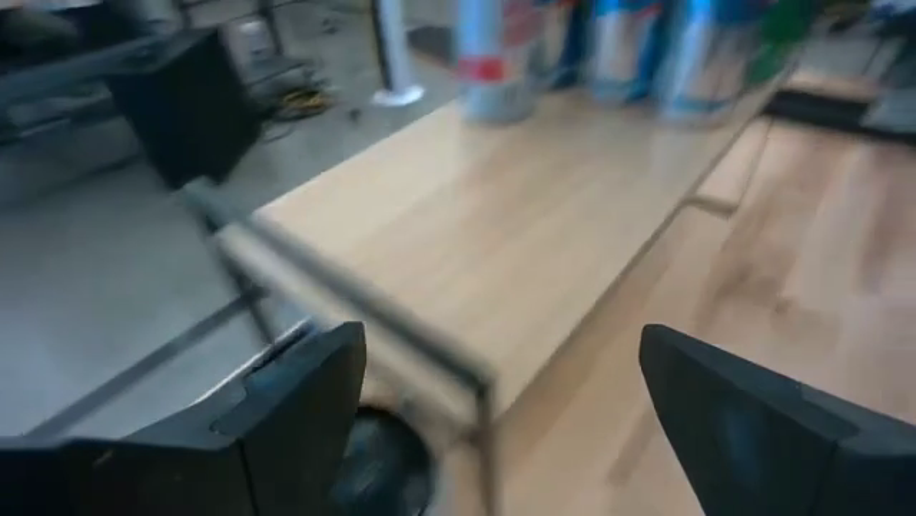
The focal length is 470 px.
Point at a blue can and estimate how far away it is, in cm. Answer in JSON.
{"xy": [717, 23], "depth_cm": 26.5}
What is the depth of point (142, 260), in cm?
184.8
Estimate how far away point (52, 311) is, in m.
1.670
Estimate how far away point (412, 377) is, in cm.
17.2
